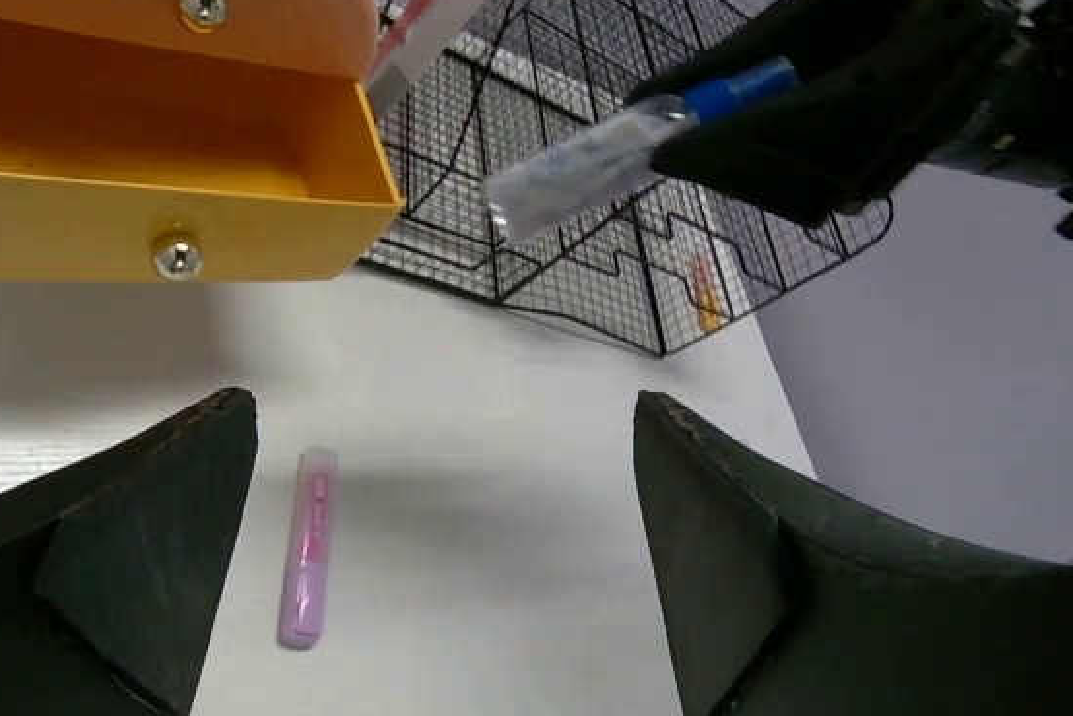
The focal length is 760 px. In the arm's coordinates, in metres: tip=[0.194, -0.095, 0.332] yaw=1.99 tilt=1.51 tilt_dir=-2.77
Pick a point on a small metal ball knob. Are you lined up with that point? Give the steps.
Small metal ball knob: at (179, 257)
Spot straight below the gripper: (60, 663)
Gap right in the picture ≈ -0.024 m, after correcting for the viewing angle (in raw pixels, the point is right of the landing spot)
Gap up in the picture ≈ 0.146 m
Picture right, in the arm's axes = (cos(yaw), sin(yaw)) = (cos(1.99), sin(1.99)) = (-0.407, 0.913)
Picture up, in the arm's axes = (-sin(yaw), cos(yaw)) = (-0.913, -0.407)
Move = gap right × picture right + gap up × picture up = -0.024 × (-0.407, 0.913) + 0.146 × (-0.913, -0.407) = (-0.124, -0.081) m
New position = tip + move = (0.194, -0.095) + (-0.124, -0.081) = (0.070, -0.176) m
Length of the move = √((-0.124)² + (-0.081)²) = 0.148 m
Lined up (within 0.02 m)? 0.148 ≥ 0.02, so no
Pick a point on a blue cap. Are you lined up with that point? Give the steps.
Blue cap: at (718, 99)
Spot straight below the gripper: (60, 663)
Gap right in the picture ≈ 0.125 m
Gap up in the picture ≈ 0.177 m
Picture right, in the arm's axes = (cos(yaw), sin(yaw)) = (cos(1.99), sin(1.99)) = (-0.407, 0.913)
Picture up, in the arm's axes = (-sin(yaw), cos(yaw)) = (-0.913, -0.407)
Move = gap right × picture right + gap up × picture up = 0.125 × (-0.407, 0.913) + 0.177 × (-0.913, -0.407) = (-0.212, 0.042) m
New position = tip + move = (0.194, -0.095) + (-0.212, 0.042) = (-0.018, -0.053) m
Length of the move = √((-0.212)² + 0.042²) = 0.216 m
Lined up (within 0.02 m)? 0.216 ≥ 0.02, so no
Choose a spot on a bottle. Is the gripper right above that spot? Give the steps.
Bottle: at (596, 167)
Spot straight below the gripper: (60, 663)
Gap right in the picture ≈ 0.097 m
Gap up in the picture ≈ 0.157 m
Picture right, in the arm's axes = (cos(yaw), sin(yaw)) = (cos(1.99), sin(1.99)) = (-0.407, 0.913)
Picture up, in the arm's axes = (-sin(yaw), cos(yaw)) = (-0.913, -0.407)
Move = gap right × picture right + gap up × picture up = 0.097 × (-0.407, 0.913) + 0.157 × (-0.913, -0.407) = (-0.183, 0.025) m
New position = tip + move = (0.194, -0.095) + (-0.183, 0.025) = (0.011, -0.070) m
Length of the move = √((-0.183)² + 0.025²) = 0.185 m
Lined up (within 0.02 m)? 0.185 ≥ 0.02, so no
